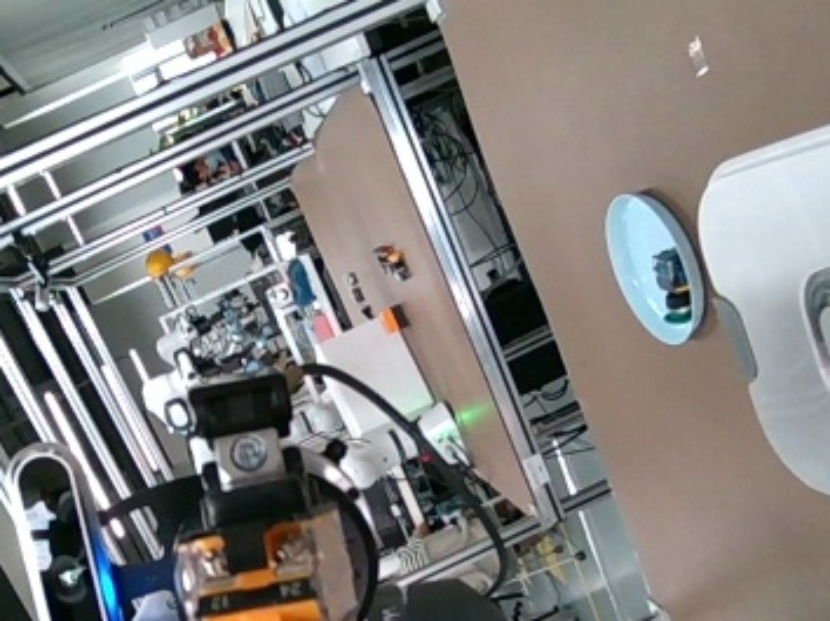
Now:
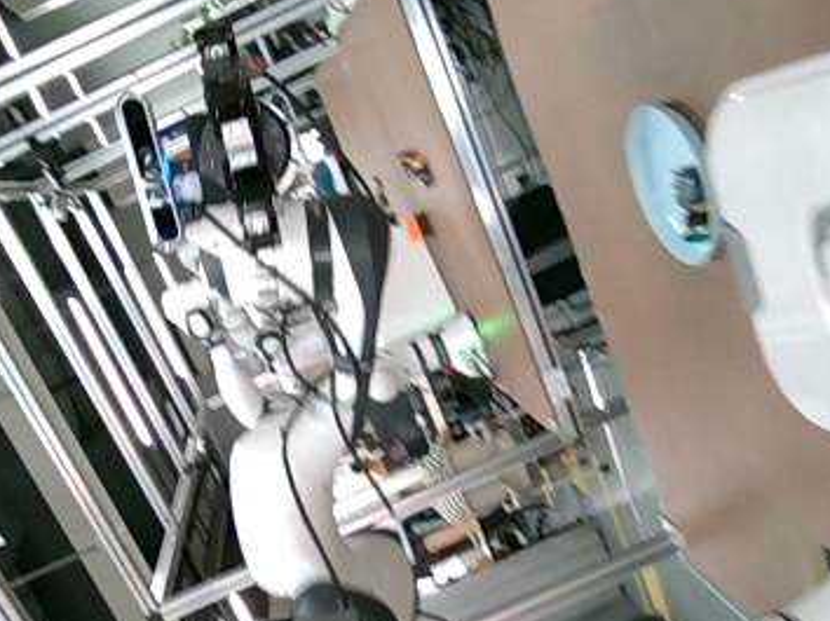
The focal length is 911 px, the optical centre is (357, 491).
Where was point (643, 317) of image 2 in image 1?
[624, 399]
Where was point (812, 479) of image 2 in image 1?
[802, 553]
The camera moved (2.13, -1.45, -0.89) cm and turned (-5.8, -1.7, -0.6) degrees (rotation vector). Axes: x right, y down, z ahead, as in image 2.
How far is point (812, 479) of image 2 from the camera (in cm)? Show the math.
Same point in image 1: (802, 553)
Lens distortion: small
With the camera's turn undone = (802, 553) rotated by (5.8, 1.7, 0.6) degrees = (835, 466)
Parallax in x = 835 − 812 = 23 px
Pixels from centre = 835 − 357 = 478 px
Depth = (focal length × move right − pixels from centre × move ahead) / parallax = (911 × 2.13 − 478 × (-0.89)) / 23 = (1940.43 − (-425.42)) / 23 = 2365.85 / 23 = 102.9 cm
